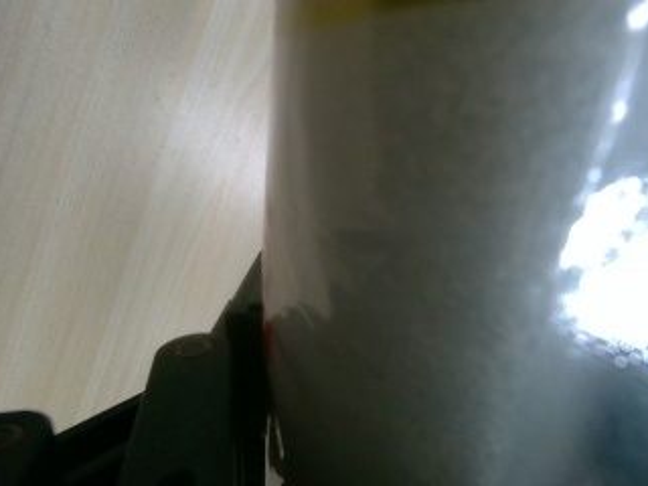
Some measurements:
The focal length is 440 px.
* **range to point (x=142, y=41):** 8 in
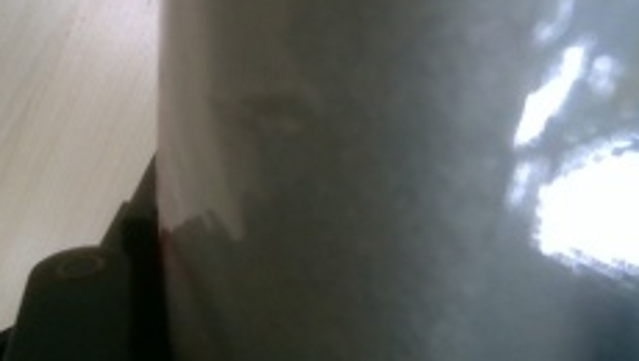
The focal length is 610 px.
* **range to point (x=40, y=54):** 11 in
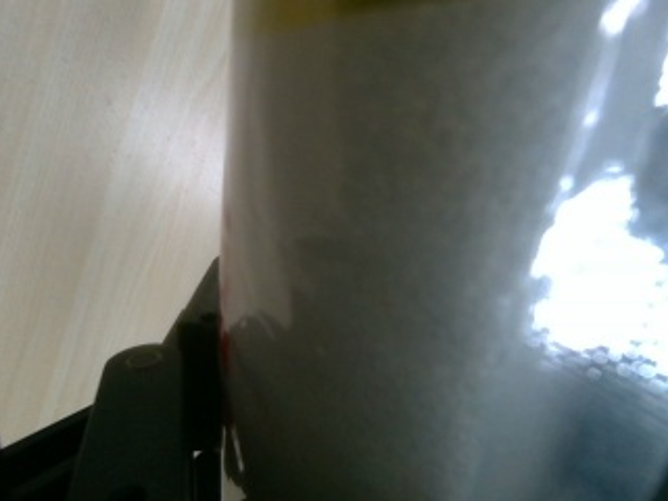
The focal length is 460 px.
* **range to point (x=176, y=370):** 3 in
